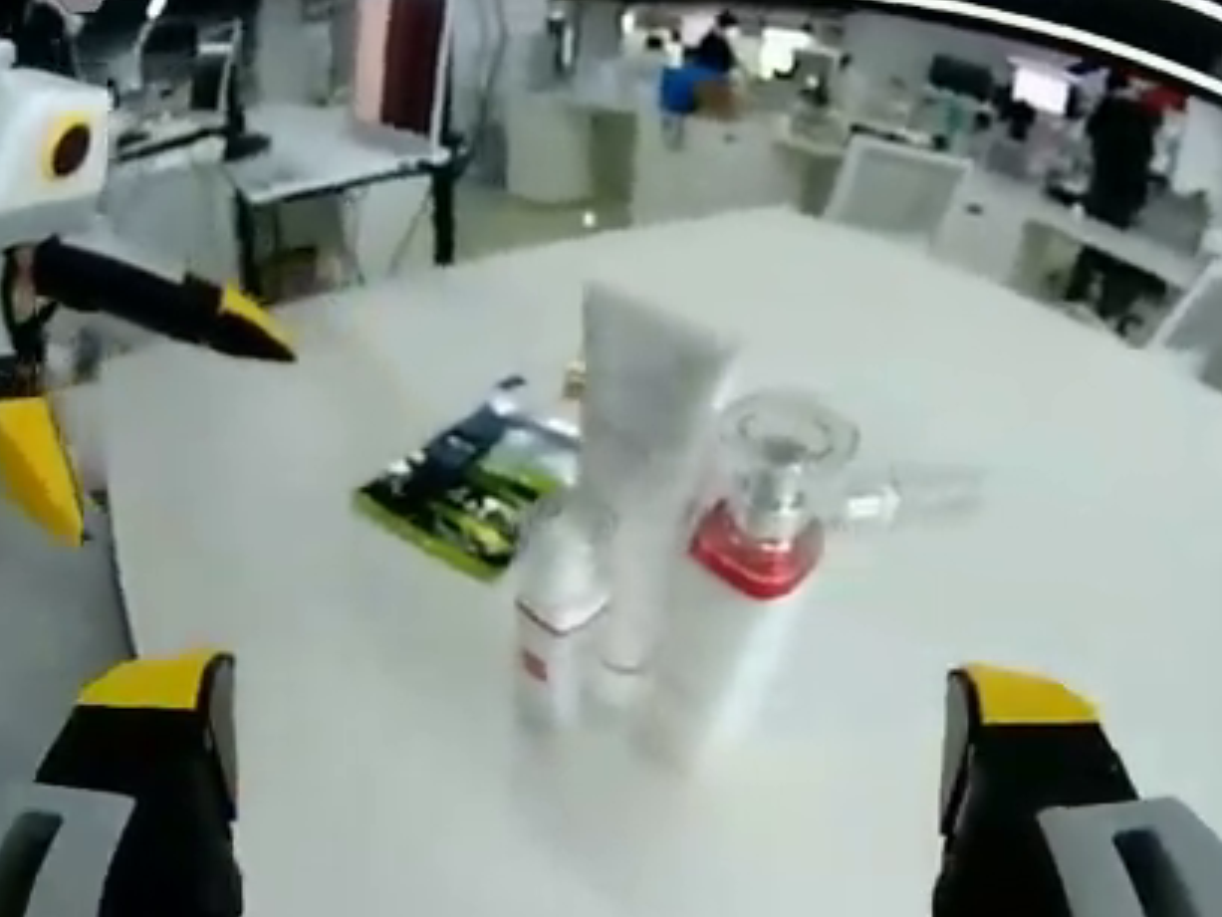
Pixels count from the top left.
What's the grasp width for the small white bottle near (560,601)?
2.9 cm.
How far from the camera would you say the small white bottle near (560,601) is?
20.8 cm.
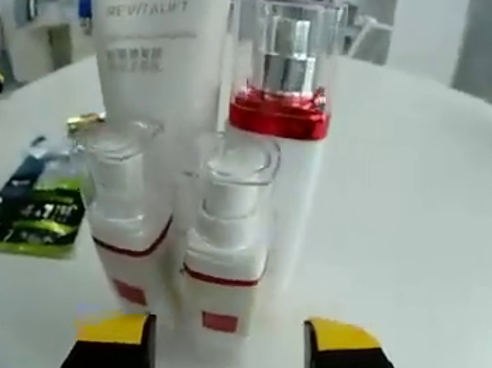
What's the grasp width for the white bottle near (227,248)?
2.5 cm.
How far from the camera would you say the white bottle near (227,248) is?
9.1 cm.
